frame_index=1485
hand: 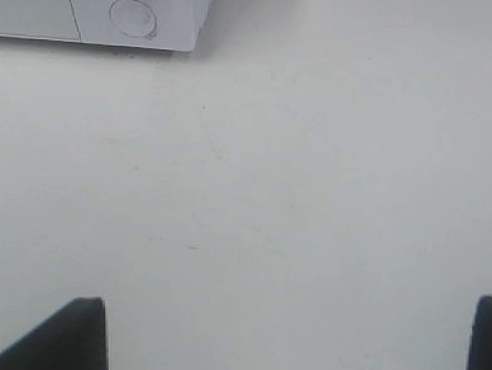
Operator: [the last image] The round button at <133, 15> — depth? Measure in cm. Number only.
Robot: 49.8
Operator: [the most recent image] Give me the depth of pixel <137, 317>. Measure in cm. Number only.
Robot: 39.0
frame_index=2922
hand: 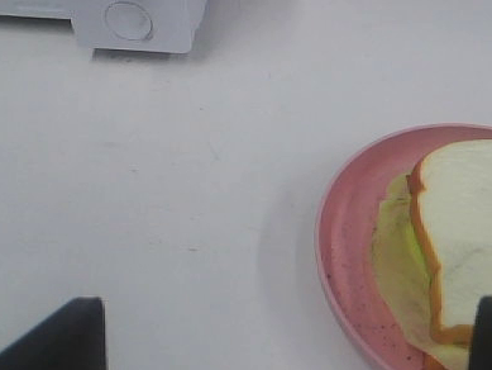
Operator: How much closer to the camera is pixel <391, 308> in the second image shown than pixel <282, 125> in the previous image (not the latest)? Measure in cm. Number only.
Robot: 11.9
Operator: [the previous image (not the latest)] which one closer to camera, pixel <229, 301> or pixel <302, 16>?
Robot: pixel <229, 301>
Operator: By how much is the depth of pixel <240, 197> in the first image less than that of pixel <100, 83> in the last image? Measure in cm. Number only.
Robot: 7.9
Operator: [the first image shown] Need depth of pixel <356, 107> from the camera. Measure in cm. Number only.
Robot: 50.2
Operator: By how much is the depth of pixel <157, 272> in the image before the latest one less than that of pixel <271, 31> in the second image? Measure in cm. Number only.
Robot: 15.6
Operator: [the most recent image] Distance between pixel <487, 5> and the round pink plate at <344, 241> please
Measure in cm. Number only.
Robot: 31.4
